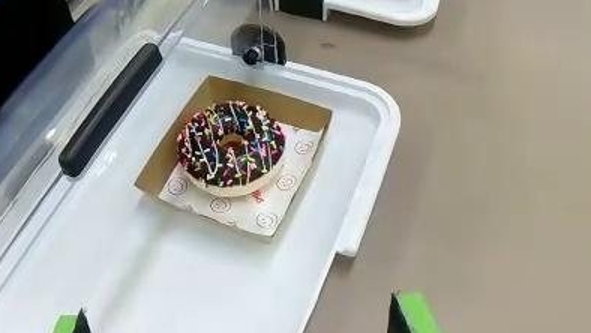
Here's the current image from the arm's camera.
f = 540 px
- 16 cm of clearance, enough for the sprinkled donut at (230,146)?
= yes
